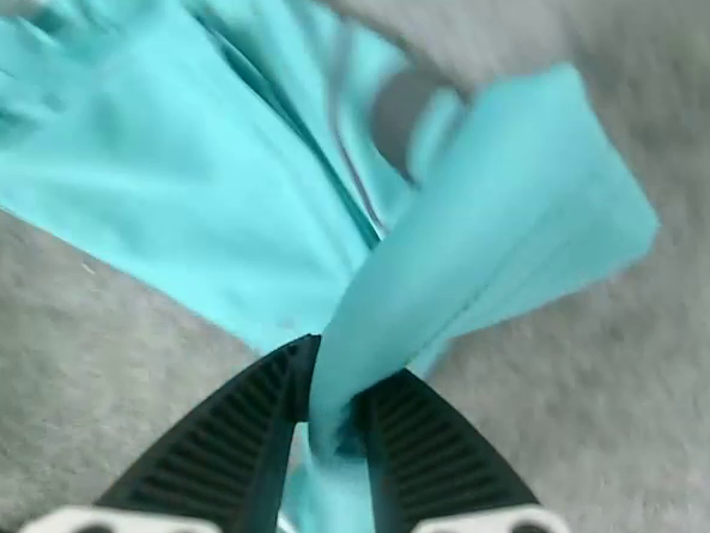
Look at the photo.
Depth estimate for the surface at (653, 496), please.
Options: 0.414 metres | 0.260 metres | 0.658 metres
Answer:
0.260 metres
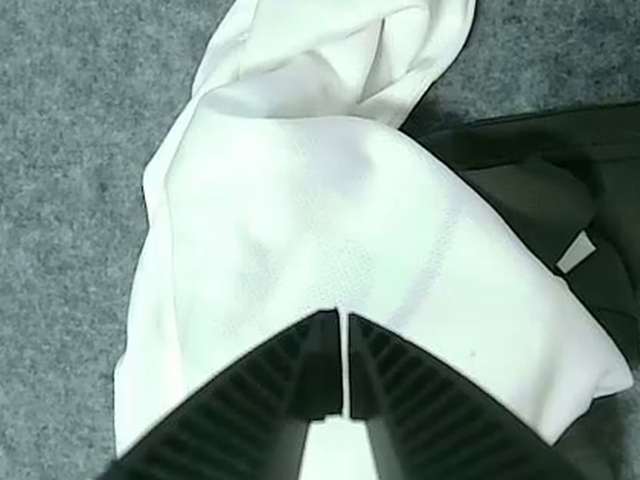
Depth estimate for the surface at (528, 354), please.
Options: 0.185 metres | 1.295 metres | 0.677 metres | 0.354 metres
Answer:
0.185 metres
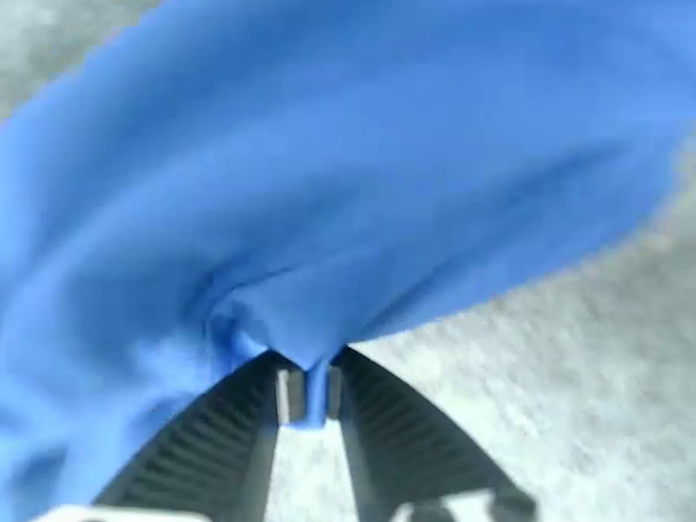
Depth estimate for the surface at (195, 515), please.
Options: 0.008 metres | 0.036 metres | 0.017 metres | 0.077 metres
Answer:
0.077 metres
